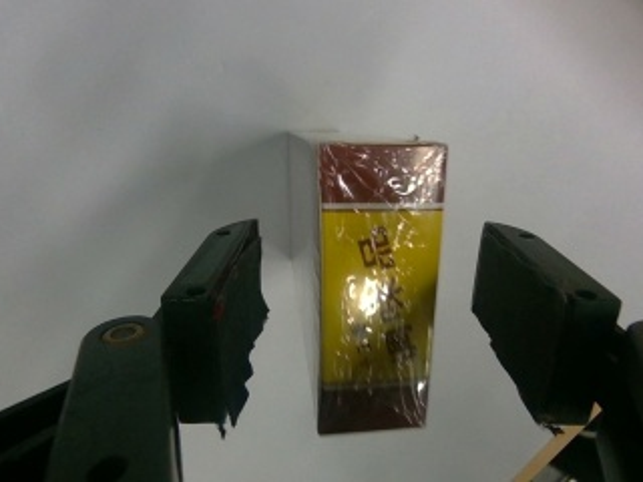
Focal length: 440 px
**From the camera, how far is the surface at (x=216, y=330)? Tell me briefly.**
Somewhere near 72 millimeters.

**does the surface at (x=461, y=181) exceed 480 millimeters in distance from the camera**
Nope.

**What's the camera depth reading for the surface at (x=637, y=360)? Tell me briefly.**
Depth: 63 millimeters.

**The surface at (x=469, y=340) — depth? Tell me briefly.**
Close to 225 millimeters.

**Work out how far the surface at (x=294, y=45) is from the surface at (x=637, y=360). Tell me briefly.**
roughly 165 millimeters

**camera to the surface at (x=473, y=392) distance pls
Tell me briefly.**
234 millimeters from the camera.

